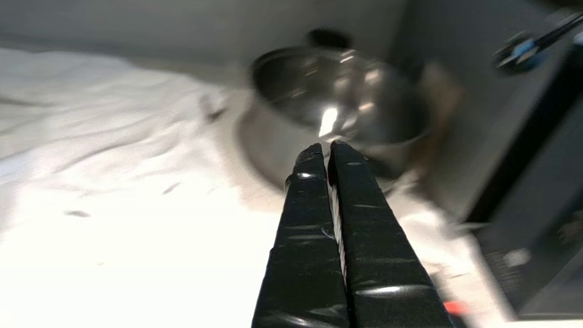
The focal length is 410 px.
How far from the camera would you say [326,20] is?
0.71m

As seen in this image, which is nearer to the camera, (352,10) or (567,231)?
(567,231)

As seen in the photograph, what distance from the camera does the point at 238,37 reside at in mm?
711

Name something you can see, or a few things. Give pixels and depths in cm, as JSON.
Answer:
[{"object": "steel pan", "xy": [335, 102], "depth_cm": 66.6}]

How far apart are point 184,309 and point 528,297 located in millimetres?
375

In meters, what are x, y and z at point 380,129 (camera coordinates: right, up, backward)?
(0.138, 0.051, -0.632)

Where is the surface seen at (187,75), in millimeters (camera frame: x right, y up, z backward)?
(-168, 141, -677)

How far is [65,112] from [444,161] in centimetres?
51.7

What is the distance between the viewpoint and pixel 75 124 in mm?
547

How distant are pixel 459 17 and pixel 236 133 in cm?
35.5

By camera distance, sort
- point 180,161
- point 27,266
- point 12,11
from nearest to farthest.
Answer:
point 27,266 < point 180,161 < point 12,11

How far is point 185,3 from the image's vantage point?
0.67 meters

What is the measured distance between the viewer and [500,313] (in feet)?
1.55

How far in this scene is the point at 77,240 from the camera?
0.41 metres

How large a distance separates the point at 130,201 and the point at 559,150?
0.47 meters

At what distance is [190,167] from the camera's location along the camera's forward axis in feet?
1.79

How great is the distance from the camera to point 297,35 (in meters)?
0.72

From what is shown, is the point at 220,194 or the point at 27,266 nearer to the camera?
the point at 27,266
